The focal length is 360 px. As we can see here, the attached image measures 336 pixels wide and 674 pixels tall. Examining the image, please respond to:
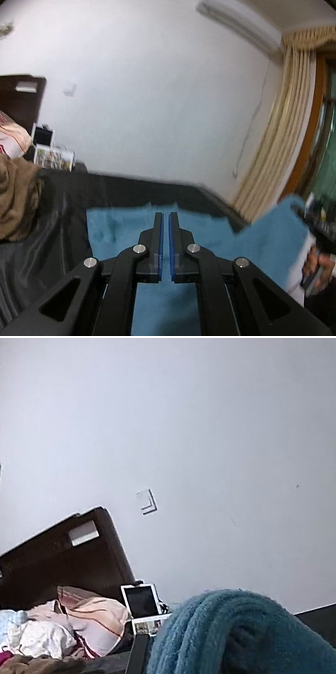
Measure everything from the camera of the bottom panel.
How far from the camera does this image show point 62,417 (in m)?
1.700

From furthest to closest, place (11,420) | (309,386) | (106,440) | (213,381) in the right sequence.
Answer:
1. (11,420)
2. (106,440)
3. (213,381)
4. (309,386)

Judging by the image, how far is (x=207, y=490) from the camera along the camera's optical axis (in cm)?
130.4

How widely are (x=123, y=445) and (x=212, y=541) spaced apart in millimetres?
550

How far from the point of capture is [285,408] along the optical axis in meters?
1.066

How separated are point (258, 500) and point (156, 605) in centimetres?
54.4

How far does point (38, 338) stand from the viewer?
5.546 ft

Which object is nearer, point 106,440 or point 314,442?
point 314,442

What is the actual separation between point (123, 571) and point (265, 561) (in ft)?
2.270

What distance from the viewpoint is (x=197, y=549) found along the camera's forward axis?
4.547ft

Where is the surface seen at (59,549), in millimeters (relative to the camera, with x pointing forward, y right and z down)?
(1909, -597, 227)

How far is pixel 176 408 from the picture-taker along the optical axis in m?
1.301

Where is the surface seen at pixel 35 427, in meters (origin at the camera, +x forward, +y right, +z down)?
(1.853, -0.724, -0.449)

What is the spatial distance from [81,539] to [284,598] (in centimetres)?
103.0

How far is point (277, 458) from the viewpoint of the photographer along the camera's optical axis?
112.1cm

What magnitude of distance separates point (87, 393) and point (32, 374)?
0.477 meters

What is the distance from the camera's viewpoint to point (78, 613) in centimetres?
170.4

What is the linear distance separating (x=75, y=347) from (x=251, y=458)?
1.005 meters

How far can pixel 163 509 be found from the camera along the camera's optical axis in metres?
1.445

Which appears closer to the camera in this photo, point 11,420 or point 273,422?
point 273,422

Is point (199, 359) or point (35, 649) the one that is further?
point (35, 649)

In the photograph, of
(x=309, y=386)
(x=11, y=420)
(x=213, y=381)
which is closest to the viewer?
(x=309, y=386)

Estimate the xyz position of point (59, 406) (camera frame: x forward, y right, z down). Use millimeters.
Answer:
(1691, -535, -508)
